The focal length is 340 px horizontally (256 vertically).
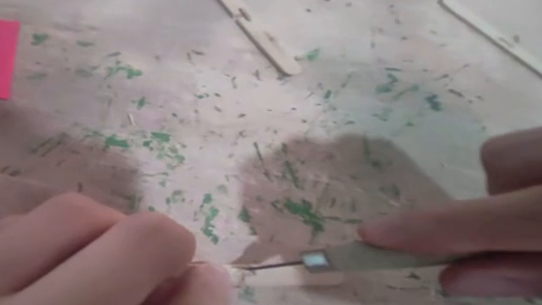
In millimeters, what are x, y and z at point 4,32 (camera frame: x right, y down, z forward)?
(-99, -64, 103)

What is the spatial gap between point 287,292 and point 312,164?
0.229 feet

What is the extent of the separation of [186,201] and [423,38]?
0.180m

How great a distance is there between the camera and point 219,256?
133 millimetres

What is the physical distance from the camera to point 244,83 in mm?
161

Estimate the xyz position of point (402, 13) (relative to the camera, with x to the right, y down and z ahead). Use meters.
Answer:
(0.065, -0.100, 0.228)

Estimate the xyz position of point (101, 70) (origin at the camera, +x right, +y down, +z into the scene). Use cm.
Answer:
(-6.5, -4.5, 12.3)

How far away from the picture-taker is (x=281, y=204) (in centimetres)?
15.5

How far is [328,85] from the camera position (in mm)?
187

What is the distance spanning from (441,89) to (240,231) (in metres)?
0.151

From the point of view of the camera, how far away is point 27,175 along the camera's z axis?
98mm

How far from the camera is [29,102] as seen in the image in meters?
0.103

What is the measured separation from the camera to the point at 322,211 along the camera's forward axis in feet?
0.542

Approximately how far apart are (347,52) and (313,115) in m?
0.052

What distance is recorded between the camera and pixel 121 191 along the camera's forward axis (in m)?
0.118

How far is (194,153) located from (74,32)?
84 mm

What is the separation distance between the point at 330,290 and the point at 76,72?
15.3 centimetres

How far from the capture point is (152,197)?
124mm
